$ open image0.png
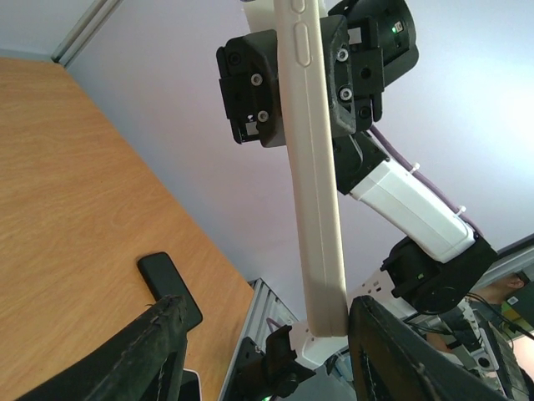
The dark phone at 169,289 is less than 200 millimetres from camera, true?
No
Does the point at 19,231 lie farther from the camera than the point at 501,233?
No
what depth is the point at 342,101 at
About 193 millimetres
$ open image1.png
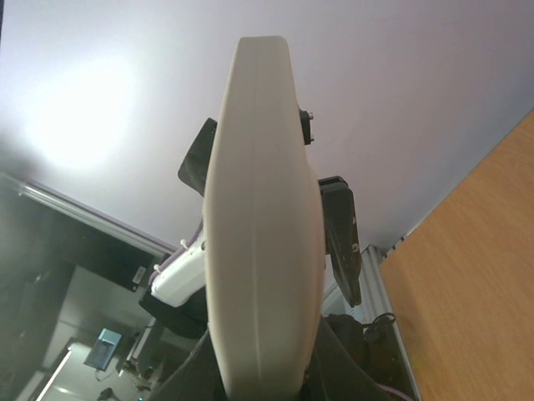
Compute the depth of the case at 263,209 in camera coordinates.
About 55 millimetres
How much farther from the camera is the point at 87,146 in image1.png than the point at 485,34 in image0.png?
112 millimetres
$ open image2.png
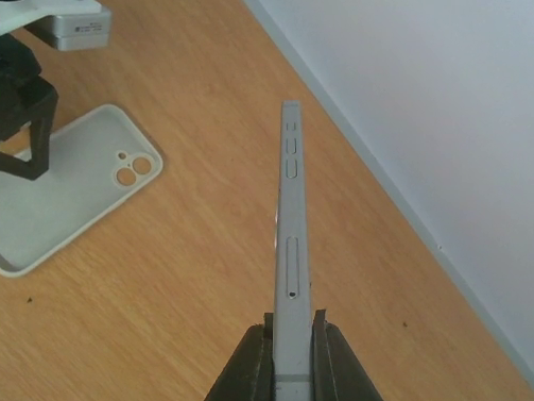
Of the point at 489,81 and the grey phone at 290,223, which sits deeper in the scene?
The point at 489,81
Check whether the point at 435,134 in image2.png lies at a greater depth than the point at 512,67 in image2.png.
Yes
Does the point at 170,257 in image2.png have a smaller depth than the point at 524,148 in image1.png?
Yes
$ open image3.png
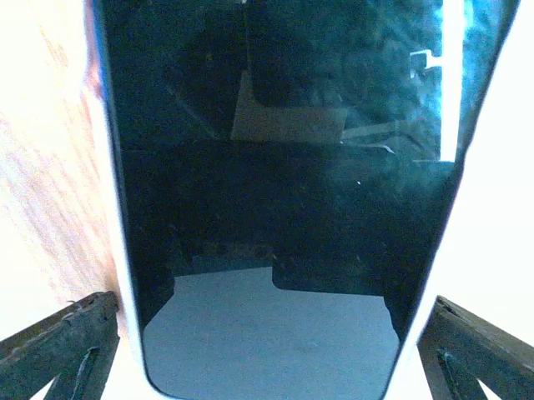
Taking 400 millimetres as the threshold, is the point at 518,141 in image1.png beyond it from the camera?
Yes
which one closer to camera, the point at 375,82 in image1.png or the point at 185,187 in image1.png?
The point at 375,82 in image1.png
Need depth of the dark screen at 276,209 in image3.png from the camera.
About 70 millimetres
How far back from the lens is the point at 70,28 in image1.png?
About 610 millimetres
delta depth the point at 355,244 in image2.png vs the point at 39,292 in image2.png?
About 156 millimetres
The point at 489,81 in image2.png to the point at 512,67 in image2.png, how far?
About 23 millimetres
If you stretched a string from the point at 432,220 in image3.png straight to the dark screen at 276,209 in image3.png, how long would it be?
About 34 millimetres
